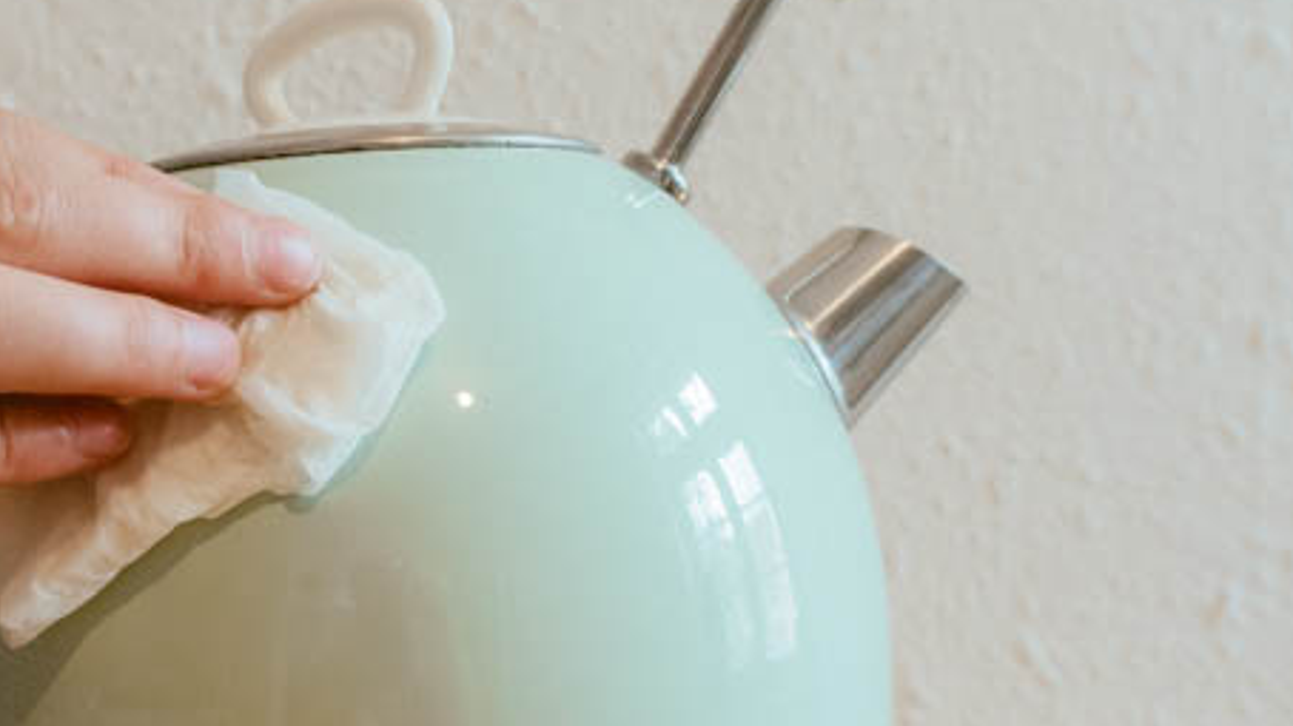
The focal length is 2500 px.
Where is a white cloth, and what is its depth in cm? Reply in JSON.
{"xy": [206, 442], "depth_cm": 37.3}
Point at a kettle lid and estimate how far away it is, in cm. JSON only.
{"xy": [357, 129], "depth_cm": 41.5}
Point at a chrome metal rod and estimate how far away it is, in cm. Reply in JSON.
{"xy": [719, 66], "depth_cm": 47.4}
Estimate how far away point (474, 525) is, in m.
0.372
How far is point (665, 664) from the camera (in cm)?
38.0
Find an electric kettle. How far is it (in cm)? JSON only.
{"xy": [448, 647], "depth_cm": 37.0}
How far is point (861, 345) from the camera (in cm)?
46.7
